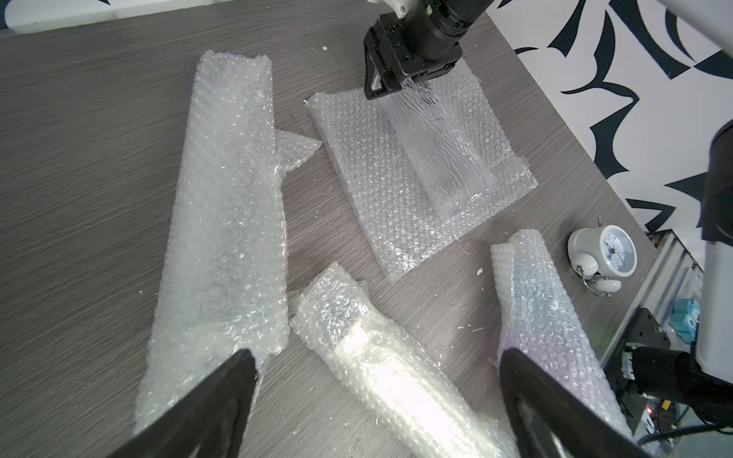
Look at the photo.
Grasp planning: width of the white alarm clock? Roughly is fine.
About 103 mm.

